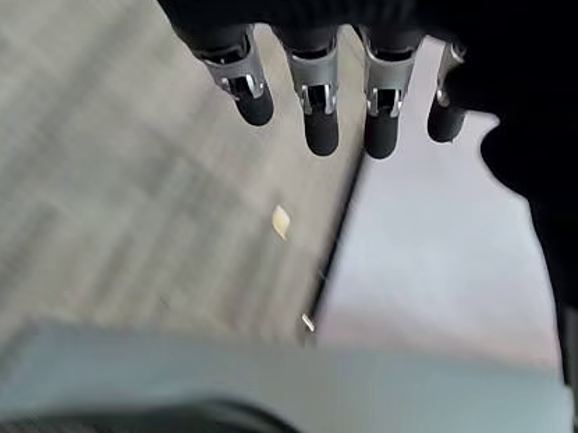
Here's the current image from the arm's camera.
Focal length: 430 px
Query: What distance is there between the spot at (542, 284) and the spot at (386, 18)? In centimetres, please.
Result: 78.6
Query: Please verify whether the lens is less than 4 cm from the spot at (386, 18).
Result: Nope
Query: Please give distance of the spot at (326, 106) from the spot at (481, 404). In centimetres, please.
Result: 17.7
Query: distance from camera to the spot at (481, 404)? In centimetres, please.
Result: 22.0
Query: So which is further, the spot at (61, 220) or the spot at (421, 219)?
Result: spot at (421, 219)
Query: Who is nearer to the camera, the spot at (247, 107) or the spot at (542, 284)?
Result: spot at (247, 107)
Query: What distance is the spot at (326, 106) from the camera at? In centimetres, please.
Result: 16.0
Query: How far is the spot at (247, 107) from the spot at (61, 220)? In centimetres, please.
Result: 56.9
